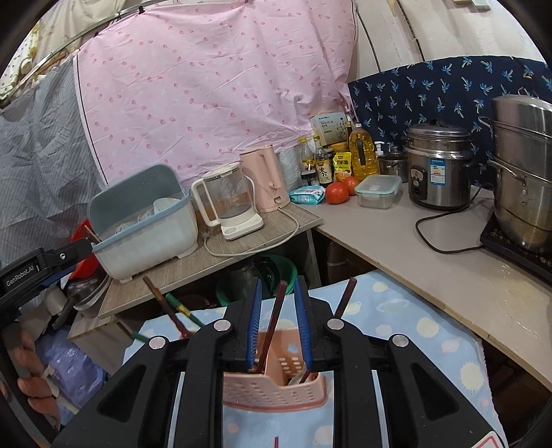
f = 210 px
Question: Looking at this photo, would you say the counter @ [431, 262] is nearer to the camera than the dark red chopstick @ [273, 327]?
Answer: No

Question: does the camera sit more than 260 millimeters from the rice cooker @ [438, 169]
Answer: Yes

Question: Tell me which of the basket @ [276, 389] and the point at [141, 294] sits nearer to the lens.
Answer: The basket @ [276, 389]

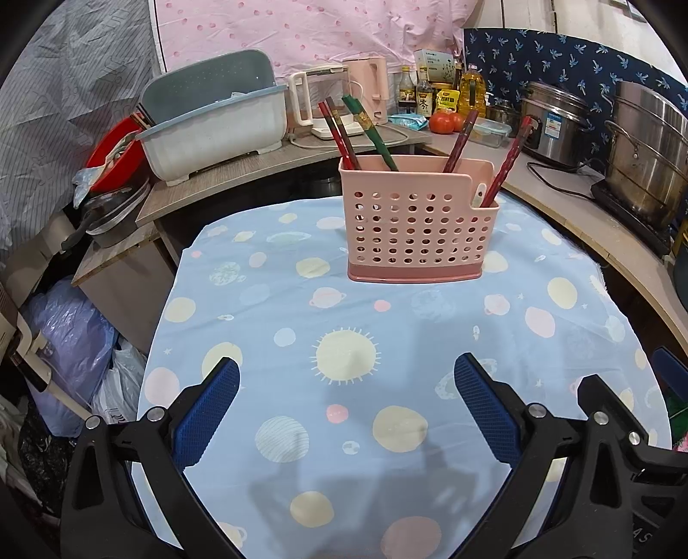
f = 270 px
Question: Looking at this photo, would you say the grey dish rack @ [215, 129] is nearer to the camera than the green chopstick @ [370, 131]?
Answer: No

Question: does the camera sit more than 500 millimeters from the planet-print tablecloth @ [301, 301]
Answer: No

Question: Tell me which of the point at [204, 249] and the pink utensil holder @ [419, 224] sits nearer to the lens.
Answer: The pink utensil holder @ [419, 224]

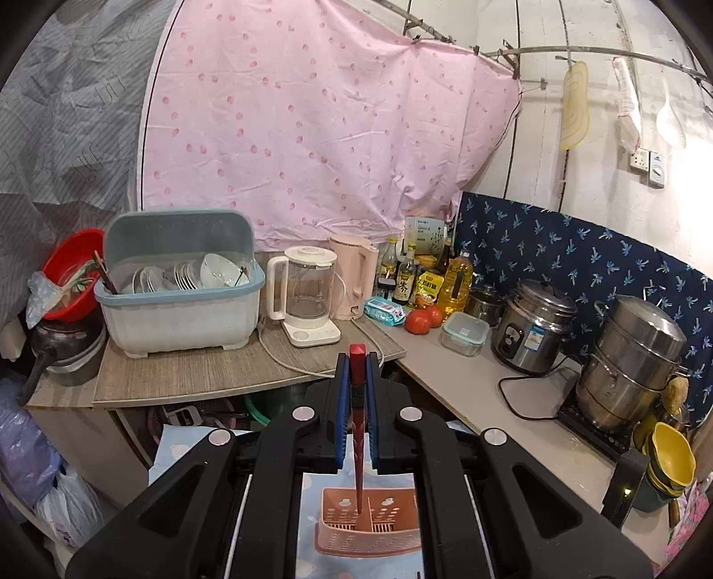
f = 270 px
Question: Looking at this photo, would you say the rice cooker @ [534, 325] is nearer to the camera than the point at [311, 504]?
Answer: No

Question: does the camera sit more than 300 millimeters from the pink kettle @ [351, 275]
Answer: Yes

Question: Tell me which of the counter @ [513, 401] and the blue planet-print cloth @ [312, 517] sits nearer to the lens.
Answer: The blue planet-print cloth

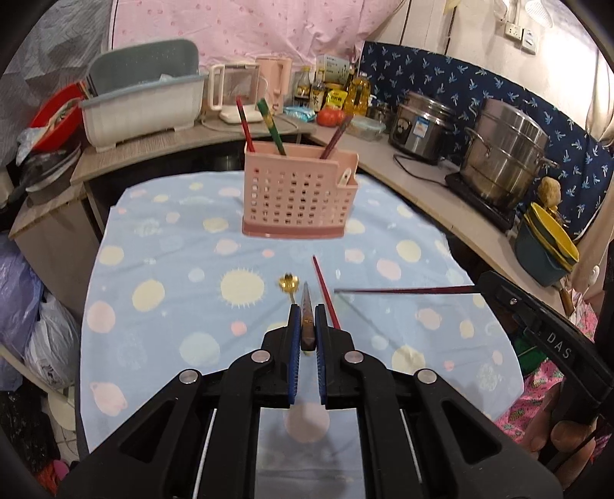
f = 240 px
Question: Looking at this photo, would you say the point at [186, 280] is nearer to the camera than the pink perforated holder @ [299, 196]?
Answer: Yes

Question: does the camera sit more than 320 millimeters from the point at [270, 59]
Answer: Yes

Question: Tell me which of the counter @ [142, 142] and the bright red chopstick @ [325, 292] sits nearer to the lens.
Answer: The bright red chopstick

